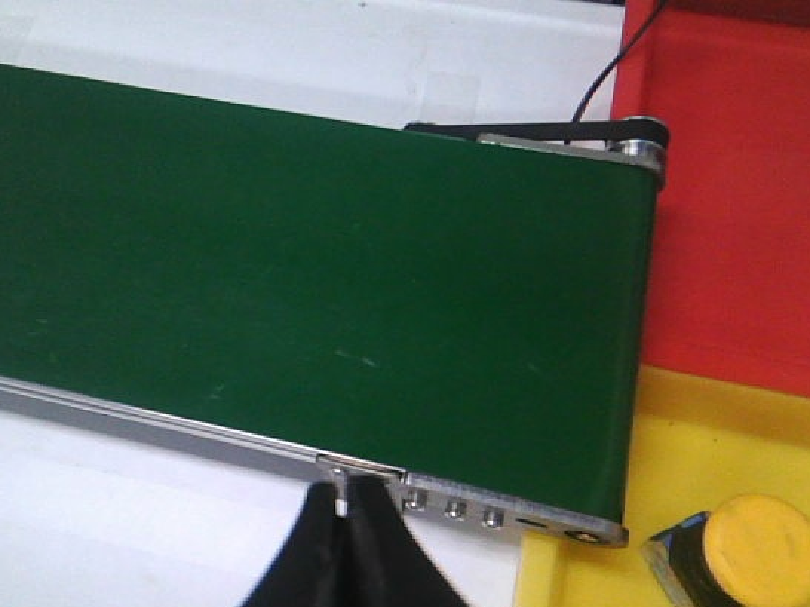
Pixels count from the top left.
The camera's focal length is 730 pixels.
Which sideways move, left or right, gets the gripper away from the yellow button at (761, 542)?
left
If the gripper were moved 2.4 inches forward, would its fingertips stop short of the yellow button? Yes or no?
yes
